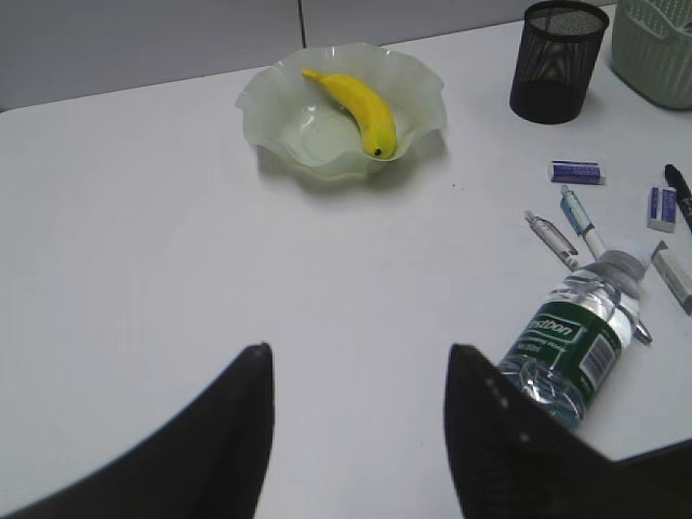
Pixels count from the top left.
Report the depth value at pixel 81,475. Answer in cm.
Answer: Its depth is about 35.0cm.
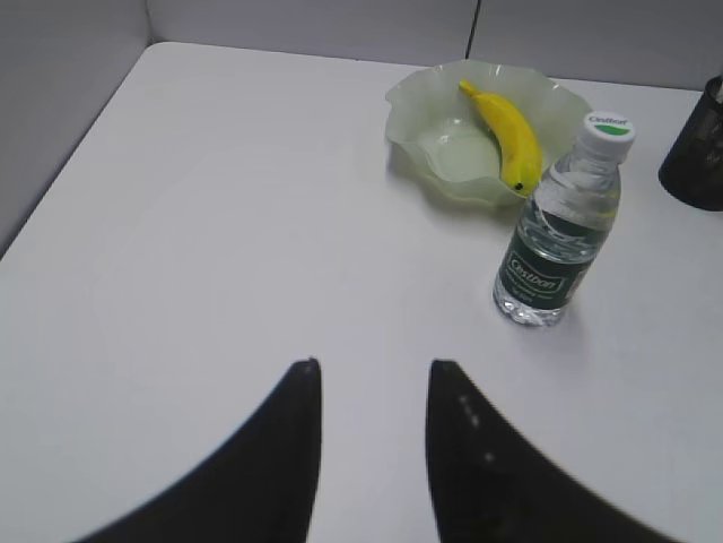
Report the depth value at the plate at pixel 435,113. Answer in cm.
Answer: Its depth is about 59.3cm.
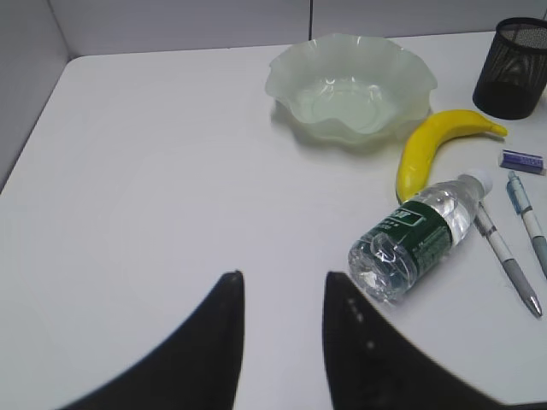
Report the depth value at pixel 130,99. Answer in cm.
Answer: Its depth is about 60.2cm.
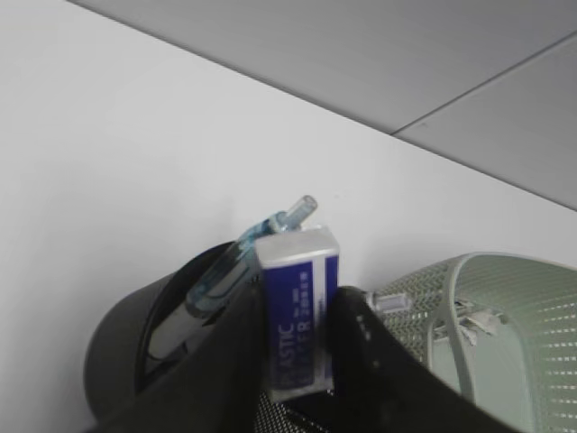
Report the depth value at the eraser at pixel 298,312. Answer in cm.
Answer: Its depth is about 10.7cm.
